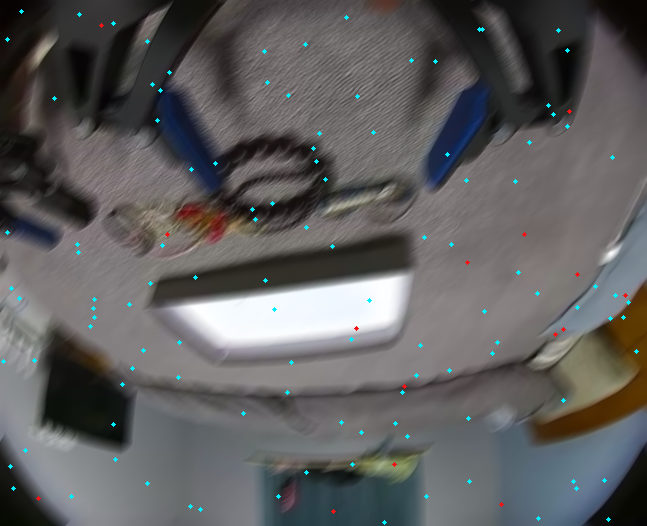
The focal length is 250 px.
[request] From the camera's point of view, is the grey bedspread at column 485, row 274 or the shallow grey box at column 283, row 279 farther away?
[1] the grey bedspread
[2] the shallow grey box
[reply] 1
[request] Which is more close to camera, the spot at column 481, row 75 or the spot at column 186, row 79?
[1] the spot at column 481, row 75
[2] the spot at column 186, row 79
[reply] 1
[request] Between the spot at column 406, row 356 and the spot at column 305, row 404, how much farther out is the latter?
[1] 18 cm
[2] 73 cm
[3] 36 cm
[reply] 1
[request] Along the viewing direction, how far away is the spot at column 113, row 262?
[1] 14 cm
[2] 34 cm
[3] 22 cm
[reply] 3
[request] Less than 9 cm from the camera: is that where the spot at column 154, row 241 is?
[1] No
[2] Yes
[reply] 1
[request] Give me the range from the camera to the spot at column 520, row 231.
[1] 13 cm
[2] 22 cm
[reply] 2
